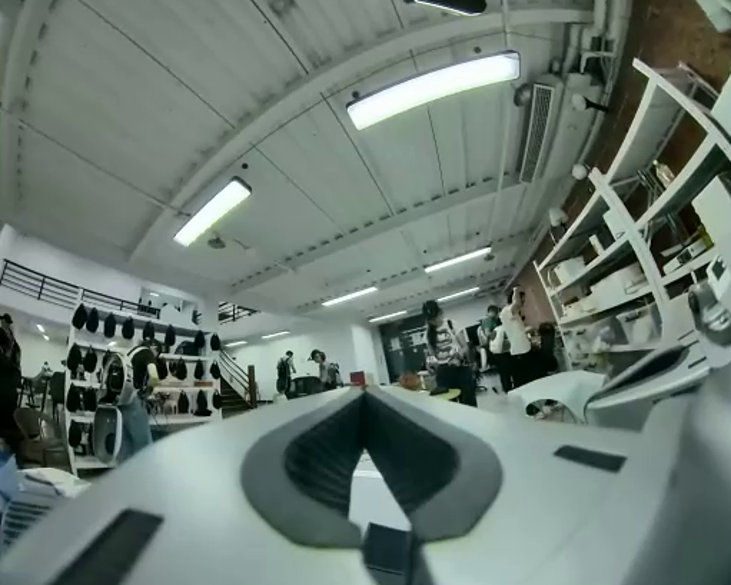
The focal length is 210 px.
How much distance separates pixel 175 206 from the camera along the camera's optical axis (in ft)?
5.165

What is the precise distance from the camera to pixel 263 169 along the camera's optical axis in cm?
173.2

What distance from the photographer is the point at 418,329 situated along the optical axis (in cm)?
503.1

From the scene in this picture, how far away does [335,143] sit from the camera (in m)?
1.661

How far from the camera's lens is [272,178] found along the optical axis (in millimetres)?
1850

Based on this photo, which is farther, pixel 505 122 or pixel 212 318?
pixel 212 318

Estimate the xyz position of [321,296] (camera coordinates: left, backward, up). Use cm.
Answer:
(101.4, -488.2, -10.1)

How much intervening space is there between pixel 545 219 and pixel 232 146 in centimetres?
461.5

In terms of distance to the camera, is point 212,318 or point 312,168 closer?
point 312,168

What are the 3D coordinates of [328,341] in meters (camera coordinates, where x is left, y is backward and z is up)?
(0.856, -4.905, -1.131)

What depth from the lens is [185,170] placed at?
1459 millimetres

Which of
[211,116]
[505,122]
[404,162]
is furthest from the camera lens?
[404,162]

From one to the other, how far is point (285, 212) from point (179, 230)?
3.821ft

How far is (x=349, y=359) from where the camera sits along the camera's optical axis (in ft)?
15.583

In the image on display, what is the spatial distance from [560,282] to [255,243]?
414.5cm

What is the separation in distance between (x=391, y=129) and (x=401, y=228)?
128.0cm

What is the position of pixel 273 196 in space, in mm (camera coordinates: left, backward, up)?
(976, -2078, 1022)

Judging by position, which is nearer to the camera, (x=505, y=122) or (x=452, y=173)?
(x=505, y=122)

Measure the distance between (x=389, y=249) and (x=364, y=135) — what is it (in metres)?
2.092

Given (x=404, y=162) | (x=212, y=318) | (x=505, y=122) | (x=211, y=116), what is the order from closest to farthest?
(x=211, y=116) < (x=505, y=122) < (x=404, y=162) < (x=212, y=318)

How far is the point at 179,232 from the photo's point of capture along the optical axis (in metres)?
1.710

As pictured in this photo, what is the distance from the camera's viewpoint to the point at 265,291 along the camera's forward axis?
164.14 inches

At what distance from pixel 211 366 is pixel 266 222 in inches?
85.36
